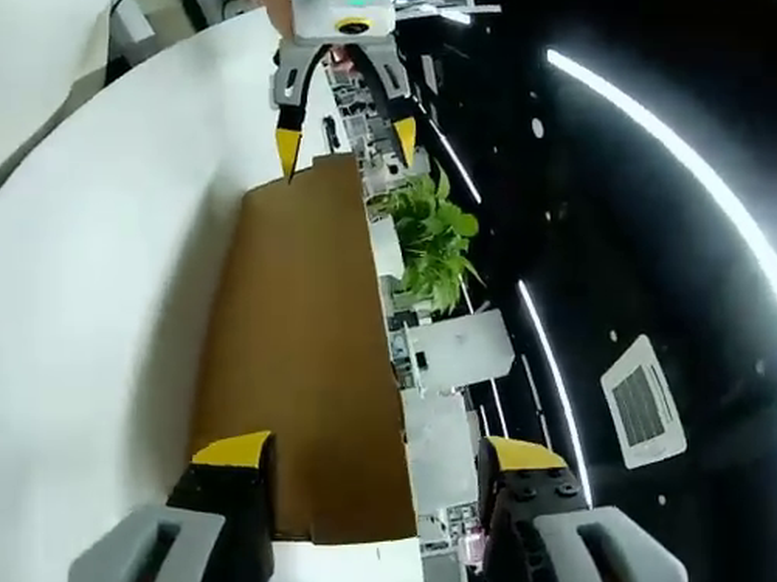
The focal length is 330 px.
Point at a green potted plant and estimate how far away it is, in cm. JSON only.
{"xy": [436, 232], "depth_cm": 76.6}
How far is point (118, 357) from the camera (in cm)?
11.6
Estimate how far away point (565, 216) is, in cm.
282.7
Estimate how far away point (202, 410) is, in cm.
15.8
